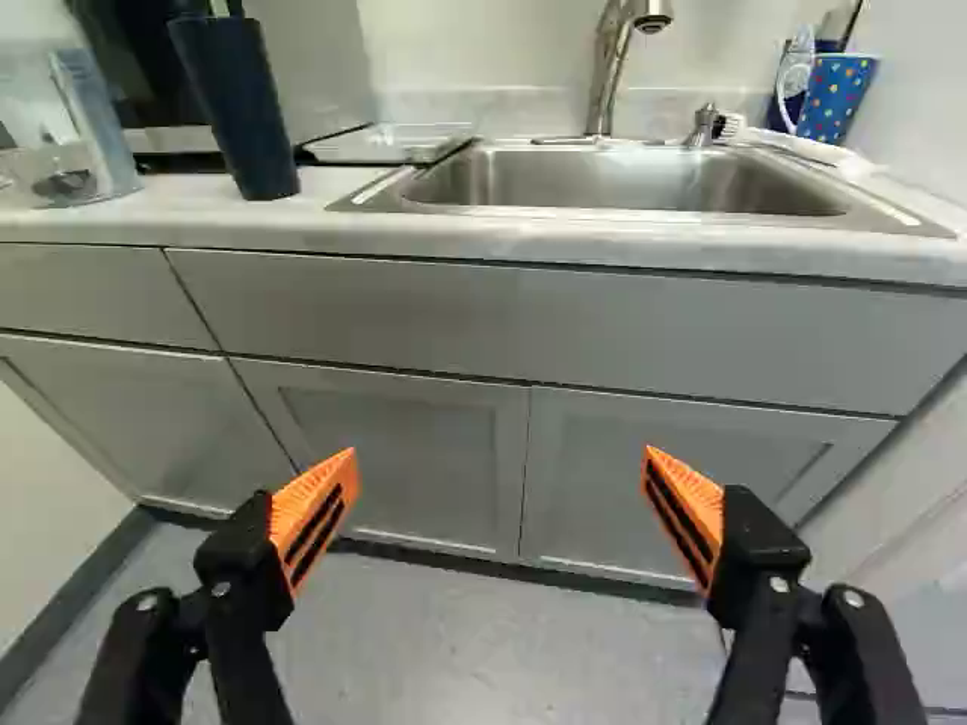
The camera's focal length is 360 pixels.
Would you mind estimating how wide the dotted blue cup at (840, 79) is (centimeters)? 8.2 centimeters
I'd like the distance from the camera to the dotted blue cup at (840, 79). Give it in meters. 0.541 meters
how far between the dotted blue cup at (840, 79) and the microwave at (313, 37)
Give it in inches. 33.3 inches
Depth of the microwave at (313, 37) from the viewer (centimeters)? 57.0 centimeters
